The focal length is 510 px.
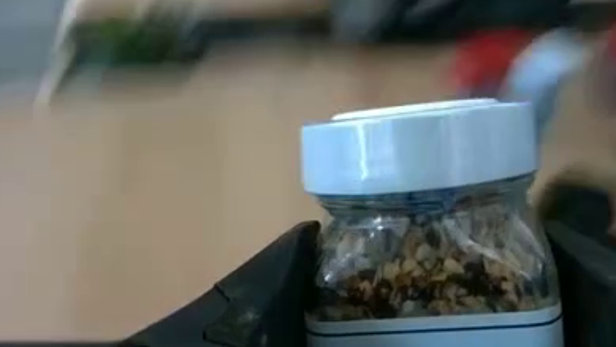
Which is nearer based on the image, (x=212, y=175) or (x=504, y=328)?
(x=504, y=328)

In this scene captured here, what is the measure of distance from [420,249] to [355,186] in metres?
0.015

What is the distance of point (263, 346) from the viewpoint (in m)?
0.070

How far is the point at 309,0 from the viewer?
0.684 meters

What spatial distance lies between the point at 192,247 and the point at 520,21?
307mm

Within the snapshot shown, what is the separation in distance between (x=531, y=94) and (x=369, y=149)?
0.422 metres

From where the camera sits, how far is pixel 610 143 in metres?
0.526

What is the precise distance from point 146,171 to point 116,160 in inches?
0.81

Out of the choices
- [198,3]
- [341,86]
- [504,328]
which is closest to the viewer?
[504,328]

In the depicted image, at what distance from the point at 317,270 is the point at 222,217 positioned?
253 millimetres

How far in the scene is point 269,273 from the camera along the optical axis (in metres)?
0.081

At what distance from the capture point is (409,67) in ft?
2.012

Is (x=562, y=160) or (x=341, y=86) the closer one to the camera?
(x=562, y=160)

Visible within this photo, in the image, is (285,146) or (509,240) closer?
(509,240)

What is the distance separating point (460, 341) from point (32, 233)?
29.3cm

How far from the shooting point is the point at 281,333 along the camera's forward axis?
0.077 meters

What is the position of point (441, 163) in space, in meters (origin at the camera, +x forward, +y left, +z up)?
(0.079, -0.021, 0.001)

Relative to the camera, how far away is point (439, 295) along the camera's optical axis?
0.265 feet

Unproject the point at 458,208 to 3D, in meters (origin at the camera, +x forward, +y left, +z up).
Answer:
(0.083, -0.025, -0.006)

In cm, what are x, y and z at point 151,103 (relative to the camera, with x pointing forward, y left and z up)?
(39.8, 11.4, 5.2)

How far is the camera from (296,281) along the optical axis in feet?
0.278

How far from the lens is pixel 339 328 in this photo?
85mm

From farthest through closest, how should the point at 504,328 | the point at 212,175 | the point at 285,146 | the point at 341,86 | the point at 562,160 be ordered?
1. the point at 341,86
2. the point at 562,160
3. the point at 285,146
4. the point at 212,175
5. the point at 504,328
